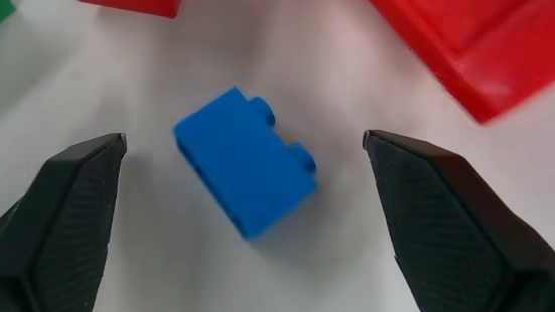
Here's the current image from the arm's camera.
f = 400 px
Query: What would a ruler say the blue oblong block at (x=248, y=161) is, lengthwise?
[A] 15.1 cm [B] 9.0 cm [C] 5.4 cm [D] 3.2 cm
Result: [D]
